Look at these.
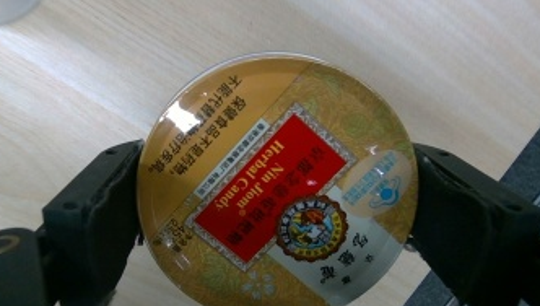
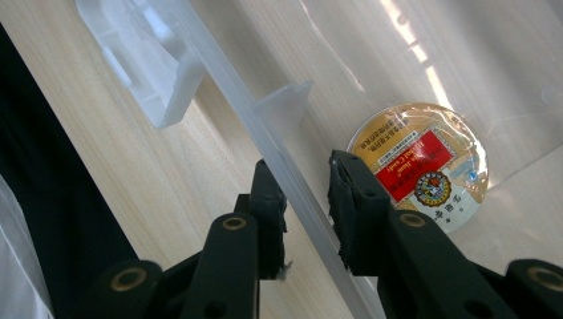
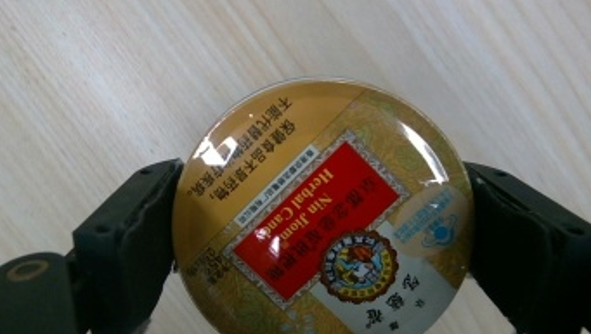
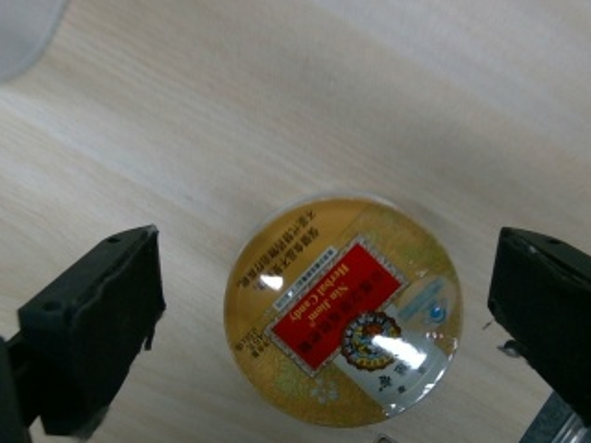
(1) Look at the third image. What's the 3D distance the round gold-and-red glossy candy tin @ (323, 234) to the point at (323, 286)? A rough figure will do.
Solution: 1 cm.
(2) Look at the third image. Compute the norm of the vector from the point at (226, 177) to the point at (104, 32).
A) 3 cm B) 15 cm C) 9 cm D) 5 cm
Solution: C
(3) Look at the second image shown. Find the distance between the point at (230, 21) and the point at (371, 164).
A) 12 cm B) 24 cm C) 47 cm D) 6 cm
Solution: A
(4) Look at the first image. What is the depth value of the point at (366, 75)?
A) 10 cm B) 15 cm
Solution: B
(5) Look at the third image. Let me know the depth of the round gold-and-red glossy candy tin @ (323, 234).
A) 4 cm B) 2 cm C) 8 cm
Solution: C
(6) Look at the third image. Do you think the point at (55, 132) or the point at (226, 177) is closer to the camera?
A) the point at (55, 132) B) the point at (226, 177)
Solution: B
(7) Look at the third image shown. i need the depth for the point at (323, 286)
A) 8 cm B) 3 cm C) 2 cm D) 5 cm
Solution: A
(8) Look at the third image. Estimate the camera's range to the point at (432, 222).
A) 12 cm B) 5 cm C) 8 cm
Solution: C
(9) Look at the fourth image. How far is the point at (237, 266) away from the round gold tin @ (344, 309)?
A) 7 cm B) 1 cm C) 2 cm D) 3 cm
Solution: D
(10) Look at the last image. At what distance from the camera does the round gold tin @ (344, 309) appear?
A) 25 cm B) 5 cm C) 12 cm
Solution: C
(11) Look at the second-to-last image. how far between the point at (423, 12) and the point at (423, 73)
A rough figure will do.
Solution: 2 cm.
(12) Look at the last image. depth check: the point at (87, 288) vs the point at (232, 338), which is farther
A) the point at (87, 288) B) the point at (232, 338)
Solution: B
